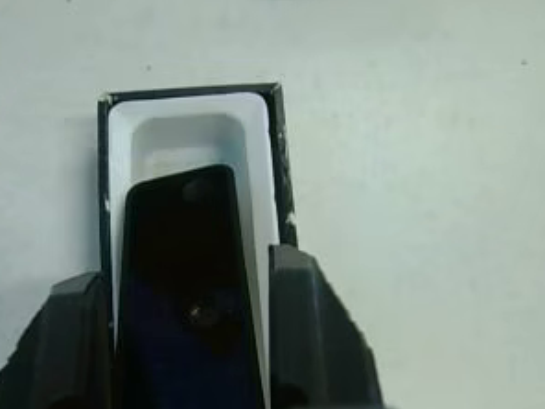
What is the Euclidean distance between the spot at pixel 26,292 and the spot at pixel 61,144?
1: 0.5 centimetres 2: 4.7 centimetres 3: 2.2 centimetres 4: 1.0 centimetres
Answer: 2
Compute the depth of the spot at pixel 61,144 in camera coordinates.
1: 11.2 centimetres 2: 16.5 centimetres
Answer: 2
farther from camera: the spot at pixel 168,102 or the spot at pixel 492,271?
1: the spot at pixel 168,102 2: the spot at pixel 492,271
Answer: 2
I need to know: is the spot at pixel 87,236 nearer the camera than the spot at pixel 477,205 is?
1: No 2: Yes
Answer: 2
